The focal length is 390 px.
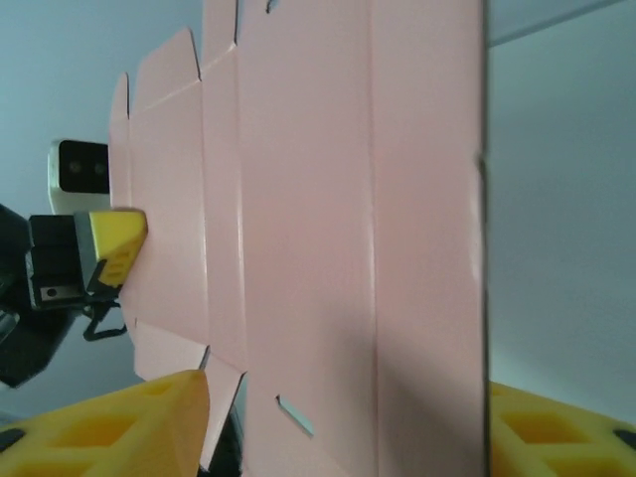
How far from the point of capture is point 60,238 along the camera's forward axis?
295mm

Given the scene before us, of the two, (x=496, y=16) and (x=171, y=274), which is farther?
(x=496, y=16)

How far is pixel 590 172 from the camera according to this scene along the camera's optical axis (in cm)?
33.8

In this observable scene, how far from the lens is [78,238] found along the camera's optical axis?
284 mm

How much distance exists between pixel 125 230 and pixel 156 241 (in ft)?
0.089

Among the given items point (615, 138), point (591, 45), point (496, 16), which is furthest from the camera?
point (496, 16)

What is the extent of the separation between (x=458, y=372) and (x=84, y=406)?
0.225ft

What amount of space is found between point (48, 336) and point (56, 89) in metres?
0.566

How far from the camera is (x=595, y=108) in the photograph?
37.2cm

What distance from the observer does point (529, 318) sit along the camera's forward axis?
0.325 meters

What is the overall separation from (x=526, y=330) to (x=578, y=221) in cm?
10.2

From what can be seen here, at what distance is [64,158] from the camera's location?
306mm

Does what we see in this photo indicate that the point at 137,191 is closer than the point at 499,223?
Yes

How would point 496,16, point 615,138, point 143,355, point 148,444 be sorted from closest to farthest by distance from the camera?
point 148,444
point 143,355
point 615,138
point 496,16

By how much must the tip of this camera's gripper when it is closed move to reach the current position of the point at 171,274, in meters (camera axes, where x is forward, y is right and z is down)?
(0.141, -0.091, -0.014)

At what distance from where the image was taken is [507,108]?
1.594 feet

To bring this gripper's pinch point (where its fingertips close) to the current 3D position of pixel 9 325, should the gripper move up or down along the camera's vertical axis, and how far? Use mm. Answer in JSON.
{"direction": "down", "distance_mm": 44}

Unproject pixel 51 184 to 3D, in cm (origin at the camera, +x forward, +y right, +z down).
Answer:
(30.9, -21.6, -4.3)

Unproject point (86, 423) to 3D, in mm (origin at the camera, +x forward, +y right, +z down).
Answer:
(69, -42, 33)

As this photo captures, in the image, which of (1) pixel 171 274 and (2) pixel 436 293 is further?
(1) pixel 171 274

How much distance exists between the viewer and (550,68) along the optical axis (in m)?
0.462

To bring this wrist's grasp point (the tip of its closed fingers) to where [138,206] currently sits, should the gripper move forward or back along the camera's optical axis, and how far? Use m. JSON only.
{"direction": "forward", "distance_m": 0.180}

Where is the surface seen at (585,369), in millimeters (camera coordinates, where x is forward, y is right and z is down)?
(277, 192, 94)

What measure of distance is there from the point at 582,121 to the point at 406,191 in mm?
399

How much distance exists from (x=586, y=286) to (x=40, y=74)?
899 millimetres

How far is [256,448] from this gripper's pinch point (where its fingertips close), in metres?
0.074

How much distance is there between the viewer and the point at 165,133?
23.2 centimetres
